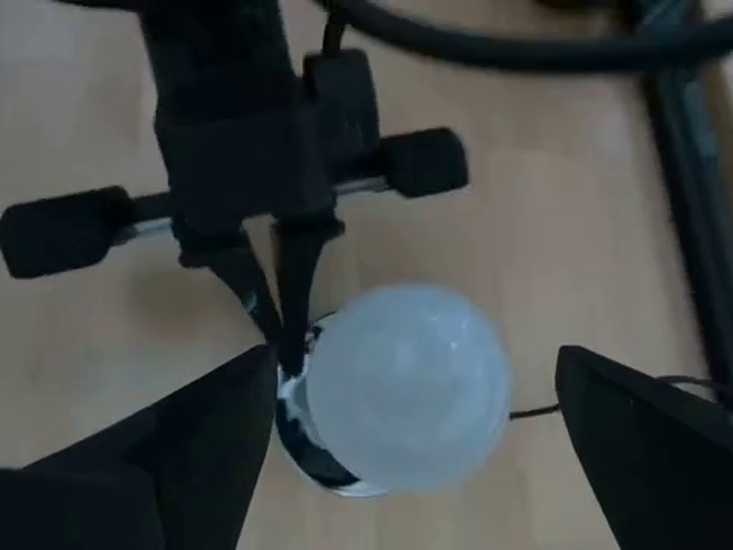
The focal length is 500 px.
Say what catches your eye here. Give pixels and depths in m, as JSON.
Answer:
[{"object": "bulb", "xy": [402, 384], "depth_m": 0.151}]

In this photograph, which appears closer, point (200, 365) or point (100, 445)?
point (100, 445)

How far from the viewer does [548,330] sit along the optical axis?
30.0 centimetres

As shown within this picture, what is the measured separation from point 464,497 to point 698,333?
0.182 m

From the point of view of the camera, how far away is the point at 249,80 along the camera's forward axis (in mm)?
150

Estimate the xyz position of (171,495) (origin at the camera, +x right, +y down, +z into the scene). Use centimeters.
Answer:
(-2.5, 2.9, 6.4)

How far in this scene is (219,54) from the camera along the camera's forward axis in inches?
6.19

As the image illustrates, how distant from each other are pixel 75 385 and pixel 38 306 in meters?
0.048

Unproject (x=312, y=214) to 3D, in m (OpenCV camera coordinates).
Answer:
(-0.024, -0.026, 0.217)

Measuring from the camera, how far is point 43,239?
0.184 metres

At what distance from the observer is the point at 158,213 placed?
0.204 metres

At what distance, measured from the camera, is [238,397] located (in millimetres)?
85

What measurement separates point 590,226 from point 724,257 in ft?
0.274

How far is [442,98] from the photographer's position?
33.1cm

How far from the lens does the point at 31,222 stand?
0.600ft

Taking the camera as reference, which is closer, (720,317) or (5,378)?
(5,378)

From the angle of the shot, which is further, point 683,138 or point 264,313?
point 683,138

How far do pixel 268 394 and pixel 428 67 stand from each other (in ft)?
0.961
